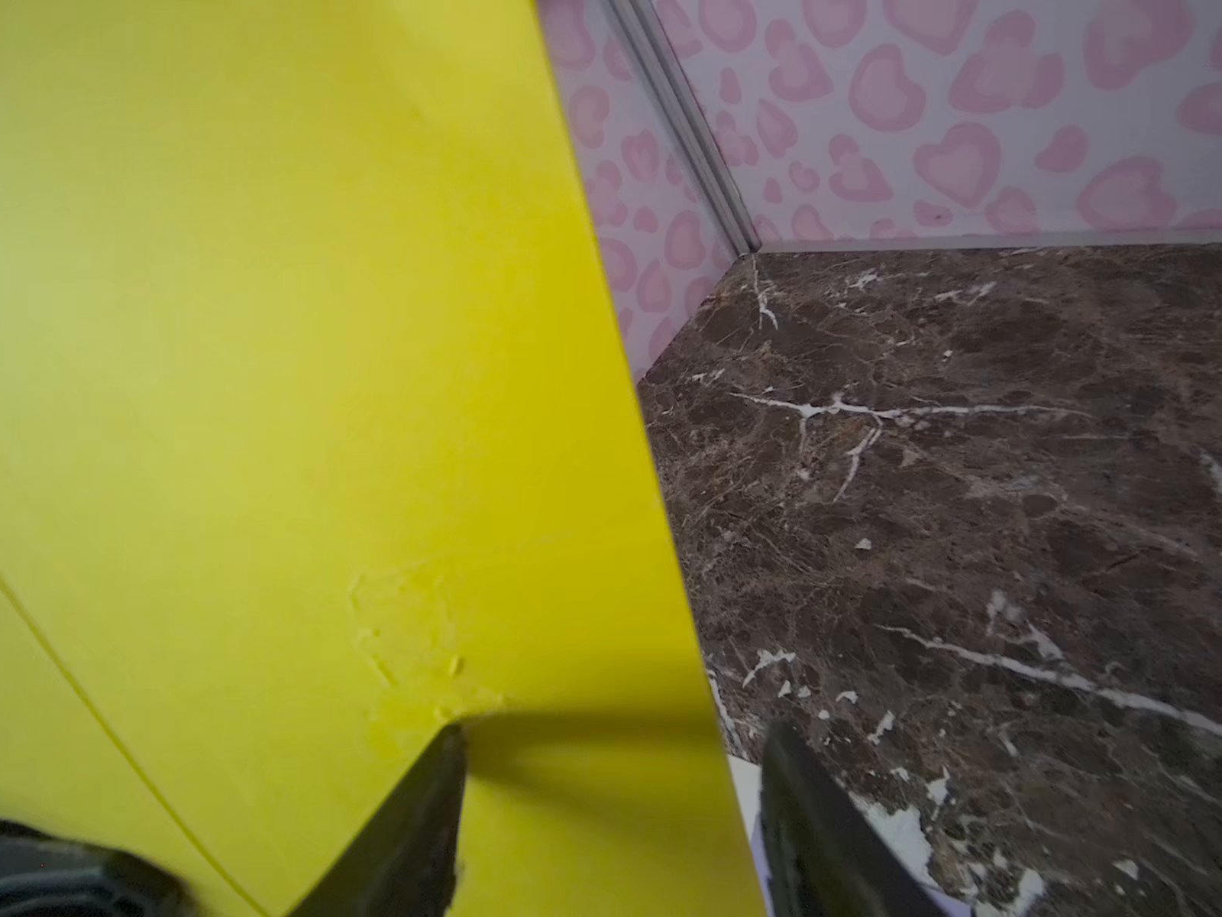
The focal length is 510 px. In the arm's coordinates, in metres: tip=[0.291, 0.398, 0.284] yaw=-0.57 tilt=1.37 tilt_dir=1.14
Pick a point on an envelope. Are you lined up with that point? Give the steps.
Envelope: at (239, 358)
Going straight down, the gripper lands at: (612, 753)
Error right in the picture ≈ -0.001 m
Error up in the picture ≈ 0.018 m
Picture right, in the arm's axes = (cos(yaw), sin(yaw)) = (cos(-0.57), sin(-0.57)) = (0.842, -0.540)
Picture up, in the arm's axes = (-sin(yaw), cos(yaw)) = (0.540, 0.842)
Move = error right · picture right + error up · picture up = -0.001 · (0.842, -0.540) + 0.018 · (0.540, 0.842) = (0.009, 0.016) m
Goal = tip + move = (0.291, 0.398) + (0.009, 0.016) = (0.300, 0.414) m
Distance to move = √(0.009² + 0.016²) = 0.018 m
Lined up (within 0.02 m)? 0.018 < 0.02, so yes
